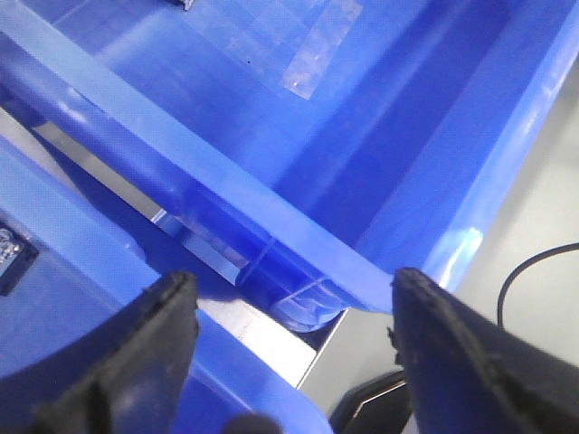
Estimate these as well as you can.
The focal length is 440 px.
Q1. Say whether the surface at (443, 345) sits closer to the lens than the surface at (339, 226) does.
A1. yes

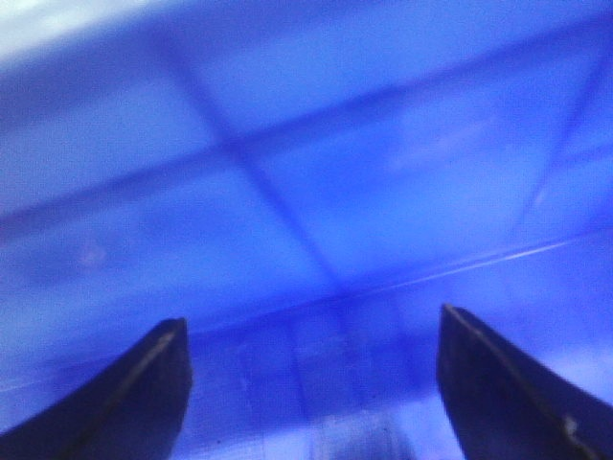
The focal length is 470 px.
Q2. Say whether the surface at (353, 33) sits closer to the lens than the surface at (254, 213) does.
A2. yes

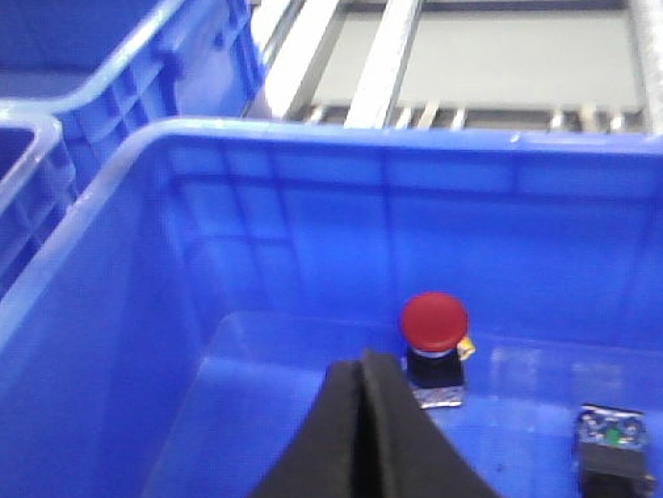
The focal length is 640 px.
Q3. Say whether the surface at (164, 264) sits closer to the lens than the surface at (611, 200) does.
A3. no

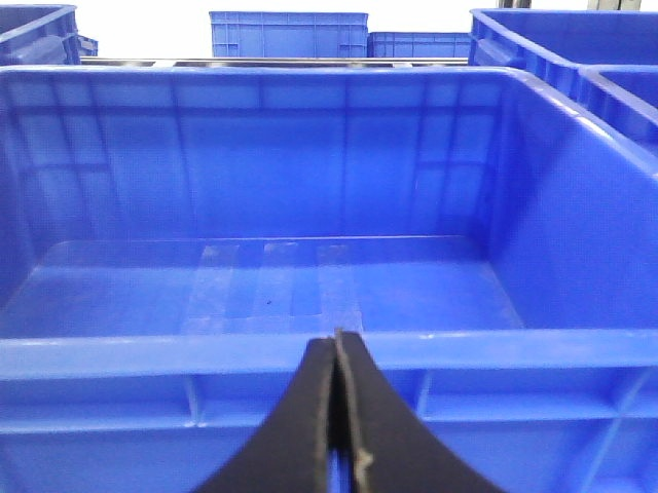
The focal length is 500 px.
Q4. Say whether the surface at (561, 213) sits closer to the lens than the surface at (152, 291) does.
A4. yes

